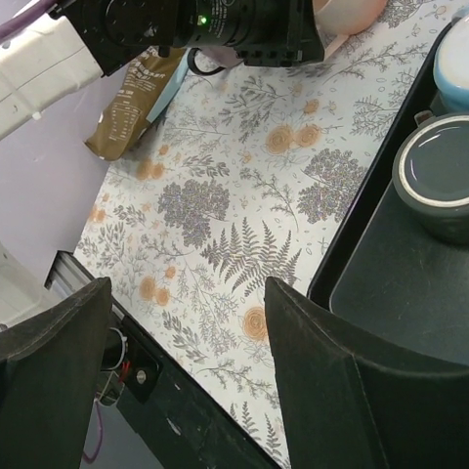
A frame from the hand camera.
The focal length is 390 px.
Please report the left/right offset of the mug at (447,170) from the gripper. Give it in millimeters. 190 right
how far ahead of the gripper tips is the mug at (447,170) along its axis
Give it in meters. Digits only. 0.138
